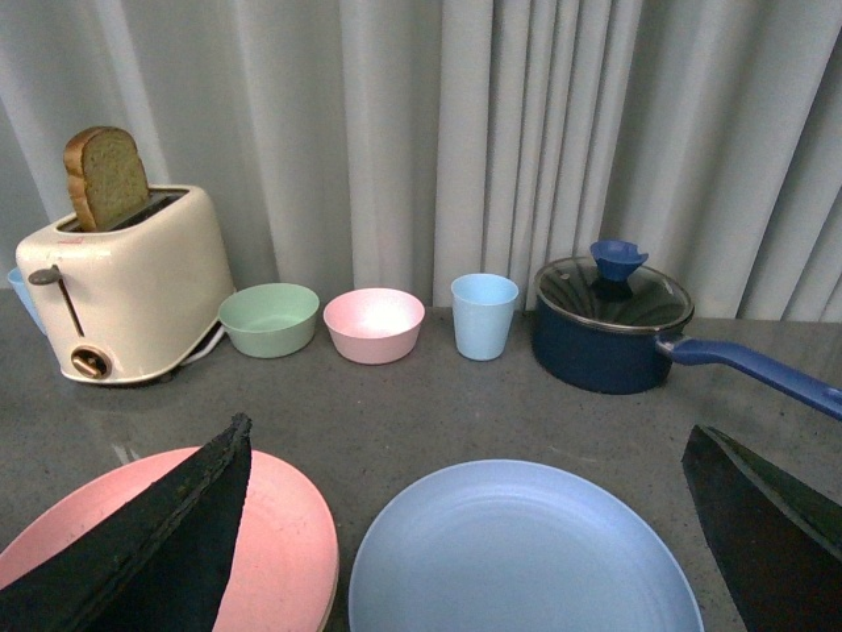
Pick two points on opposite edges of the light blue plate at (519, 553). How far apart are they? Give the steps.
True size ≈ 21.2 cm
Edges: (361, 545), (665, 545)
Size in the image = 665 - 361 = 304 px
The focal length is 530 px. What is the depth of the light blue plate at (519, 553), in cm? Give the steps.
Depth = focal length * true size / size in the image = 530 * 21.2 / 304 = 37.0 cm
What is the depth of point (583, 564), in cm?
37.8
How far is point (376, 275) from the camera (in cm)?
69.3
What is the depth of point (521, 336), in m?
0.66
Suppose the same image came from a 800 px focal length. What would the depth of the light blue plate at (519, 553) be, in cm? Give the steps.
Depth = focal length * true size / size in the image = 800 * 21.2 / 304 = 55.8 cm
